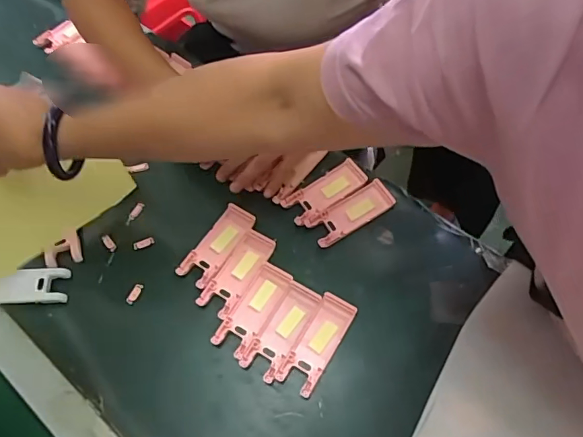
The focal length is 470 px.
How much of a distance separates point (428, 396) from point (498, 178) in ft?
0.952

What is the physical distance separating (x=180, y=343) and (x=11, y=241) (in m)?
0.226

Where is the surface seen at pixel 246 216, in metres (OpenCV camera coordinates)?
(-0.054, -0.003, 0.566)

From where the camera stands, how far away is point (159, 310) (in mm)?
522

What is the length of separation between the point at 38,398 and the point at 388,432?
0.352 metres

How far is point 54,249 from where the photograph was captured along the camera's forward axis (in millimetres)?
553

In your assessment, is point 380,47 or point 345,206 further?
point 345,206

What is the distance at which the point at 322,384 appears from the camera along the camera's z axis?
1.570 ft

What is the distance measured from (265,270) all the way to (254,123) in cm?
22.5

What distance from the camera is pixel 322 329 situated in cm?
50.4

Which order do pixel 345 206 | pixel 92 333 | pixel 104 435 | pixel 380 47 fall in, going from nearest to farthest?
pixel 380 47 → pixel 104 435 → pixel 92 333 → pixel 345 206

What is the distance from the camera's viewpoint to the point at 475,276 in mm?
526

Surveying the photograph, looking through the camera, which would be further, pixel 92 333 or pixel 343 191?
pixel 343 191

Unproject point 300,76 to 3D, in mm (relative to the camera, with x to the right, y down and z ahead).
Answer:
(7, -102, 339)

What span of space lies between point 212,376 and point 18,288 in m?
0.241

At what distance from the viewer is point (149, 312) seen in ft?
1.708

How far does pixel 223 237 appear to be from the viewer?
1.827 feet

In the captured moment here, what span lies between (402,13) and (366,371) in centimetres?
35.5

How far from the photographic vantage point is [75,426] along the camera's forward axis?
467 millimetres

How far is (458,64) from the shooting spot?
230 millimetres

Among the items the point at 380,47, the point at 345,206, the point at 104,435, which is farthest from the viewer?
the point at 345,206

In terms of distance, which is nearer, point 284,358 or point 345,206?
point 284,358

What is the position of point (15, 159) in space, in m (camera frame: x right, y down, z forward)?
(-0.240, -0.051, 0.411)
